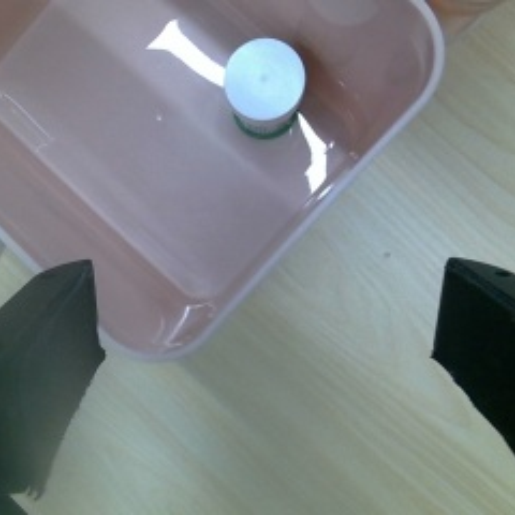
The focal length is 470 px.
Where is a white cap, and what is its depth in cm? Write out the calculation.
Pixel: (262, 69)
Endpoints: (224, 87), (303, 87)
Apparent size = 303 - 224 = 79 px
Actual size: about 3.9 cm
Distance = focal length * actual size / apparent size = 470 * 3.9 / 79 = 23.2 cm
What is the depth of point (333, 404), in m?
0.286
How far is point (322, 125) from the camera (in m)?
0.279
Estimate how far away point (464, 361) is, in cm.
8.8
